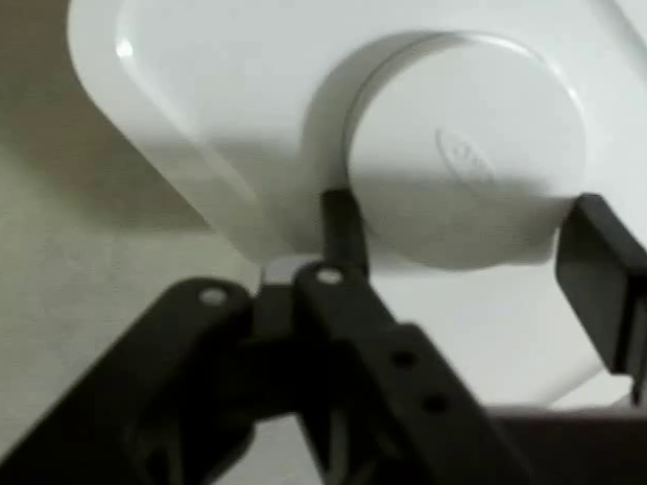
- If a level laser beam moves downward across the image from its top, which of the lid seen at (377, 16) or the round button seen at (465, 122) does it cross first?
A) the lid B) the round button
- A) the lid
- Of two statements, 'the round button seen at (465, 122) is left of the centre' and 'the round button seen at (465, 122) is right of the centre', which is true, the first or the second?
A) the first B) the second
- B) the second
